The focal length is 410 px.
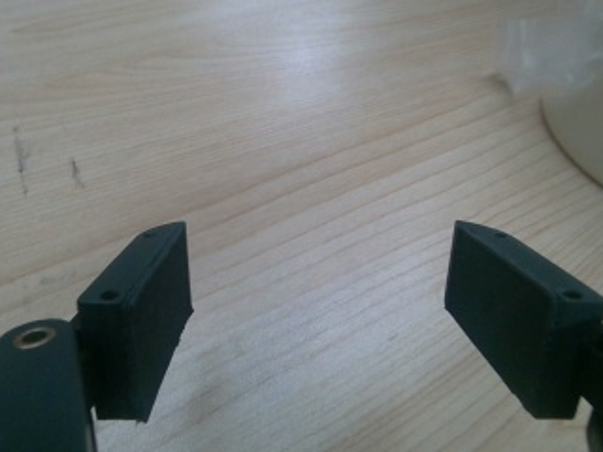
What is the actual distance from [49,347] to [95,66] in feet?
0.643

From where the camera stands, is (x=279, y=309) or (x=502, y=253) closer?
(x=502, y=253)

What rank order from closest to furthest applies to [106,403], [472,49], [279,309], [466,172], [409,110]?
[106,403], [279,309], [466,172], [409,110], [472,49]

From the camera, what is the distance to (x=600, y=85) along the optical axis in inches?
7.35

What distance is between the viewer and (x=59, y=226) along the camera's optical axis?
15.6 cm

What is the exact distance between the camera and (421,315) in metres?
0.154

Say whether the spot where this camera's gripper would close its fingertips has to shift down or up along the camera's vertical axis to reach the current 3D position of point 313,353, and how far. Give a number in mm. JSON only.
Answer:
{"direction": "down", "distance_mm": 36}

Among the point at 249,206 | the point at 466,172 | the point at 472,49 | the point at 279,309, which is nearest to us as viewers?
the point at 279,309

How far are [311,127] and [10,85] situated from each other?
15.4 centimetres

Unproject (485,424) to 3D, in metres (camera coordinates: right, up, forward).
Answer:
(0.059, -0.064, 0.135)

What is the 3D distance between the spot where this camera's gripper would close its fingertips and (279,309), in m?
0.043

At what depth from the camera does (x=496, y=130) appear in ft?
0.711

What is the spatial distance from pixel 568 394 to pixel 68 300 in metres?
0.146

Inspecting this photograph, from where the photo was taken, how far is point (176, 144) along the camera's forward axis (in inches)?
7.36

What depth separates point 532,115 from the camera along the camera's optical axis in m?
0.226

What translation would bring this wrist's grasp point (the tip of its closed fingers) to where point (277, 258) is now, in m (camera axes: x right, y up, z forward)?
(-0.012, -0.005, 0.046)

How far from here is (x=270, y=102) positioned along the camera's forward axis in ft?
0.688

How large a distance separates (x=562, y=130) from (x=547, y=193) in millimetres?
40

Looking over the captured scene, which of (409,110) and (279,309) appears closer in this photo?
(279,309)

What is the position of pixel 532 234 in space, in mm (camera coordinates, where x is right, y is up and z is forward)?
(99, -4, 182)

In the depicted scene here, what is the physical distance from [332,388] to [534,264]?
80 mm

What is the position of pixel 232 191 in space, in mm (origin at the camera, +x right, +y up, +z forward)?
(-30, 15, 176)

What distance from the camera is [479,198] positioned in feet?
0.622

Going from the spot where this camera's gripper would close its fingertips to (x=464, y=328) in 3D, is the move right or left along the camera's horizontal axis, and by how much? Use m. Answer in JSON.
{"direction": "right", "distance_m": 0.035}

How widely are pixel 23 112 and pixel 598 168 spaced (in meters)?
0.275

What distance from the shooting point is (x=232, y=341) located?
0.140 meters

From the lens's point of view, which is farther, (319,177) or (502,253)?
(319,177)
